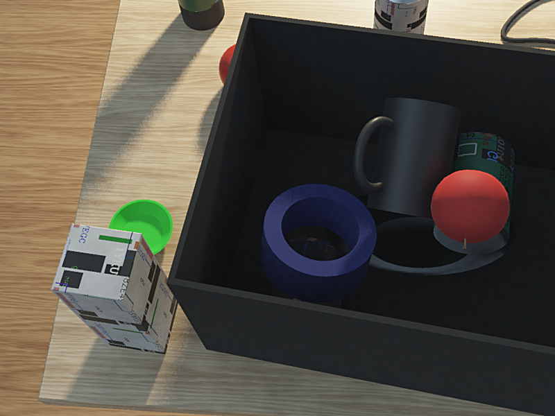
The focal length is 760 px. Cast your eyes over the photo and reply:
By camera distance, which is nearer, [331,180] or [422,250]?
[422,250]

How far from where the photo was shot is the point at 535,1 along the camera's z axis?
40.46 inches

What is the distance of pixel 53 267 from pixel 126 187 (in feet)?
2.82

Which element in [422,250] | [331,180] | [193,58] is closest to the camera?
[422,250]

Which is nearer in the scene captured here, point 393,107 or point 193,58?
point 393,107

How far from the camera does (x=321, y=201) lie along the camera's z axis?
0.76 metres

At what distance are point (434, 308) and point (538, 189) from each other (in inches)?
7.81

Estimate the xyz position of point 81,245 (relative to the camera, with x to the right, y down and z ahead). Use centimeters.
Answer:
(-18.4, 3.6, 71.7)

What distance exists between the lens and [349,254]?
0.72 m

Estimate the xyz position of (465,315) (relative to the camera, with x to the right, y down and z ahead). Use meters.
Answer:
(0.210, 0.121, 0.852)

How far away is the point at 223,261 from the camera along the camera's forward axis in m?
0.84

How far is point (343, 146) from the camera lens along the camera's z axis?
0.96 metres

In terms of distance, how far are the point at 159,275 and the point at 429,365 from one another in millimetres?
287

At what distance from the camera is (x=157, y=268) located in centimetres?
78.6

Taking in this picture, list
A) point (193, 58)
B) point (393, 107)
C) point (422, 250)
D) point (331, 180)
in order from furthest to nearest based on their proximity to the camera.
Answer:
point (193, 58)
point (331, 180)
point (422, 250)
point (393, 107)

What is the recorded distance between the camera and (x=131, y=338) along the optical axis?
81.9 centimetres

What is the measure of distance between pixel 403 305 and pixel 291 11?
44.8 centimetres

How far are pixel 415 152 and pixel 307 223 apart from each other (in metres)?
0.14

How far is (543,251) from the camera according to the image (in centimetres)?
87.8

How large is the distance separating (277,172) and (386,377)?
0.952 ft

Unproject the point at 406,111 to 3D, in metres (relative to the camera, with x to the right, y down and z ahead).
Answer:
(0.123, -0.091, 0.723)

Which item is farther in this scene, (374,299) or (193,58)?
(193,58)

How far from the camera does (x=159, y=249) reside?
0.90m
